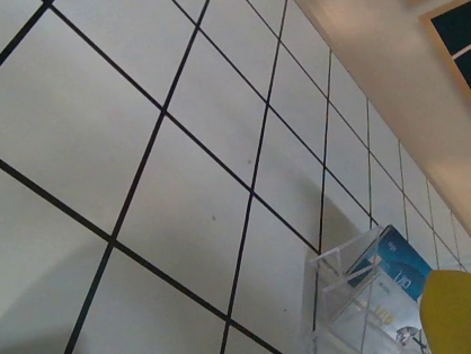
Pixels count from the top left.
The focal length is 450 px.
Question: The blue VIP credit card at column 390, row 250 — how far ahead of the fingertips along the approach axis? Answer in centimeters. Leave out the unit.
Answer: 20.0

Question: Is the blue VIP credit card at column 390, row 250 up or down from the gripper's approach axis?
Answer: down

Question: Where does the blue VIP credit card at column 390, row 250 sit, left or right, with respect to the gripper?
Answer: right

